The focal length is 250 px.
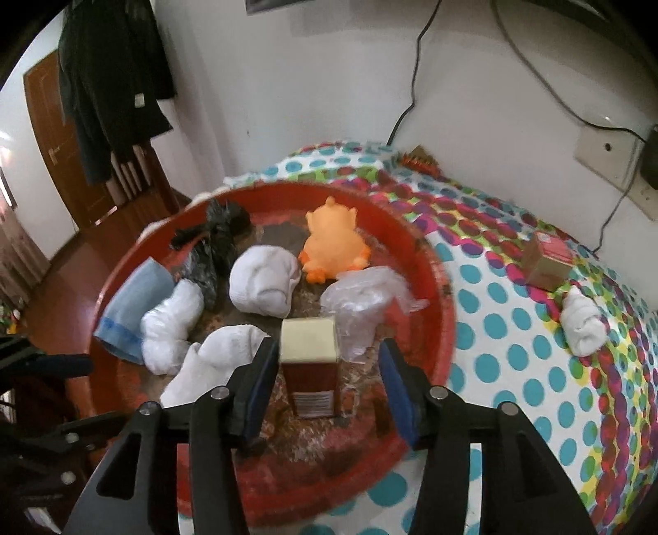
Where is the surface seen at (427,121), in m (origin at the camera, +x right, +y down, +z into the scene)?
(0.150, -0.242, 0.311)

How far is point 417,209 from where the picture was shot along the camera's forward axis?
28.8 centimetres

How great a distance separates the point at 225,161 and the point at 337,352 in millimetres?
919

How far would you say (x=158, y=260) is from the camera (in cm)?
25.9

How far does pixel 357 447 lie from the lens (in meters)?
0.134

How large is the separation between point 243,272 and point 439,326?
141 millimetres

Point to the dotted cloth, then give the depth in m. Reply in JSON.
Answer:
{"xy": [513, 350], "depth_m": 0.164}

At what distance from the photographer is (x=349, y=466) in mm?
126

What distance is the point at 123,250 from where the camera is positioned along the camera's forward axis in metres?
1.383

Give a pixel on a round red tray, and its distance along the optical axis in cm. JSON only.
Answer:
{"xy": [435, 288], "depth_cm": 16.9}

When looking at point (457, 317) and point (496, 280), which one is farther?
point (496, 280)

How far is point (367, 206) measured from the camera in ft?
0.808

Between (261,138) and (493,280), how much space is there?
2.118ft

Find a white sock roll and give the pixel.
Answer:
(581, 324)

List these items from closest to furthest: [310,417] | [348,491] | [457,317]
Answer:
1. [348,491]
2. [310,417]
3. [457,317]

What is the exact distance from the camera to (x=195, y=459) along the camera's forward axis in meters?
0.046

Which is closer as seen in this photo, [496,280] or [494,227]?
[496,280]

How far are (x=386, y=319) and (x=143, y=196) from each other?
2.705 meters

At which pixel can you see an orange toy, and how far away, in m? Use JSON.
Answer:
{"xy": [333, 243], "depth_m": 0.202}

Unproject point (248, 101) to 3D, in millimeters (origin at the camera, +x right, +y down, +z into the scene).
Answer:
(-215, -472, 528)

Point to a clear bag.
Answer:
(362, 300)

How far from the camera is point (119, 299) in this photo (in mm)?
169
